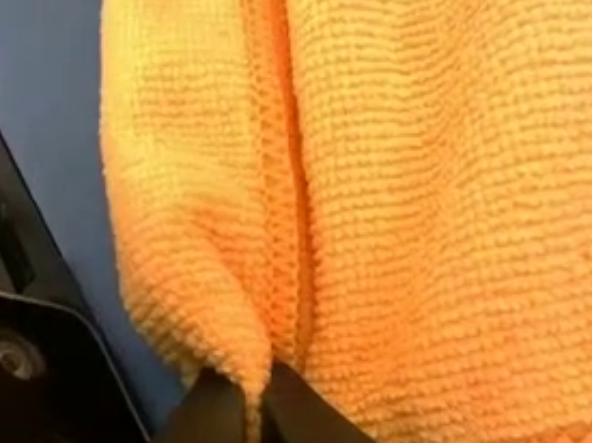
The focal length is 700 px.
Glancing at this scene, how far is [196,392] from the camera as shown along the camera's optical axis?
0.296 feet

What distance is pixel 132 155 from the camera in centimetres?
11.2

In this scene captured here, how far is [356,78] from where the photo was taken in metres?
0.128

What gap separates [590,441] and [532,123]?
0.167 ft

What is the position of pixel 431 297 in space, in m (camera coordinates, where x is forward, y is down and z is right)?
(0.119, 0.013, 0.021)

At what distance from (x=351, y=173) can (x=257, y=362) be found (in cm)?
4.1

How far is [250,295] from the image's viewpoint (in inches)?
4.24

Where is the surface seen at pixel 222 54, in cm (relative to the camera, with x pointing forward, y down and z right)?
(12.3, -2.9, -1.3)

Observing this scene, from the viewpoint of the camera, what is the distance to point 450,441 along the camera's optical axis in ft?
0.375

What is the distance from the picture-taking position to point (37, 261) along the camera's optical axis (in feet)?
0.480

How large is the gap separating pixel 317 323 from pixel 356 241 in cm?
1.5

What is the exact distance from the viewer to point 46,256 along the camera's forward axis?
0.145m

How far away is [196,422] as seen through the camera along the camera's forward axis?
0.080m

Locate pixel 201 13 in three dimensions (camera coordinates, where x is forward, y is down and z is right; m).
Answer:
(0.127, -0.037, -0.017)

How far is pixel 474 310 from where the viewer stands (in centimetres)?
11.7

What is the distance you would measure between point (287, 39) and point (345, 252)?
0.041 meters

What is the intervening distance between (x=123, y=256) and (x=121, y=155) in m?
0.018
